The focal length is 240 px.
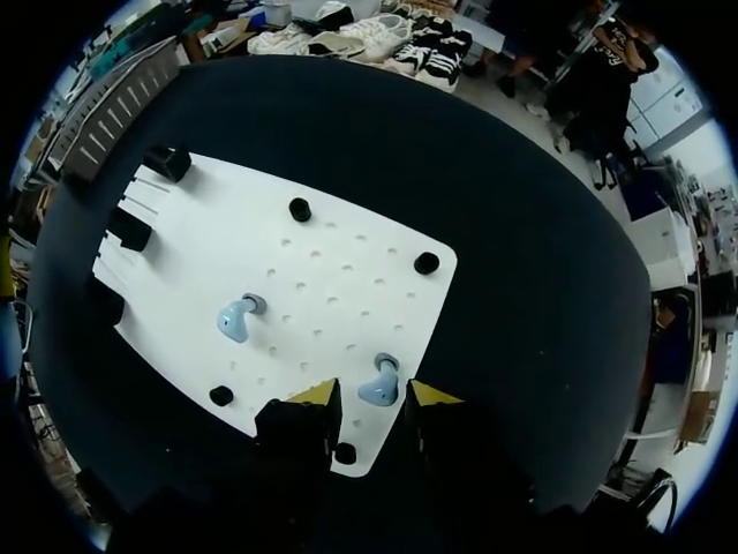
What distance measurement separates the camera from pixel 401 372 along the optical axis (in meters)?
0.133

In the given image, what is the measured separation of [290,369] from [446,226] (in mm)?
135

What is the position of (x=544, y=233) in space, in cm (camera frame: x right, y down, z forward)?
(14.8, -4.9, 17.0)

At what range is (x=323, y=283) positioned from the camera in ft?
0.443

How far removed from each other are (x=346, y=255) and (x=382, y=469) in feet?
0.460

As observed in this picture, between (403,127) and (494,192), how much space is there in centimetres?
9.2

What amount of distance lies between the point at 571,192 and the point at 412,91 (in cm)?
20.0

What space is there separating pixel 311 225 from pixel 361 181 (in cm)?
4.9

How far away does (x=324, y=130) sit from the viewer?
160 millimetres

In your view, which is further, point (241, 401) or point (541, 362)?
point (541, 362)

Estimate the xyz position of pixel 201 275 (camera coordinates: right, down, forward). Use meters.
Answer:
(-0.110, -0.009, 0.127)

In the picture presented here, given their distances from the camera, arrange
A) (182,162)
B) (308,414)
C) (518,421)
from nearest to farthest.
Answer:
(308,414) < (182,162) < (518,421)

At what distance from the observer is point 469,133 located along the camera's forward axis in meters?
0.177

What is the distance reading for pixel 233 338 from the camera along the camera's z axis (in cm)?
9.6

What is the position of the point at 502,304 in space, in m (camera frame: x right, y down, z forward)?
(0.090, 0.010, 0.154)

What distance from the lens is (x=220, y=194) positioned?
0.444 feet

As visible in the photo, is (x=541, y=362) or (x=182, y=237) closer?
(x=182, y=237)

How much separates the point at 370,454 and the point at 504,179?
0.759 ft

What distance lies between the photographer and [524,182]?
17.6 cm

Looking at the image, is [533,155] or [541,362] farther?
[533,155]

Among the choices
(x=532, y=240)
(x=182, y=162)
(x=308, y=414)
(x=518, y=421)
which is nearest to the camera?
(x=308, y=414)

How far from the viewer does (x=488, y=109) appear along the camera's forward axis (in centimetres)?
117.9

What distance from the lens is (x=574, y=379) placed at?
15.5 centimetres
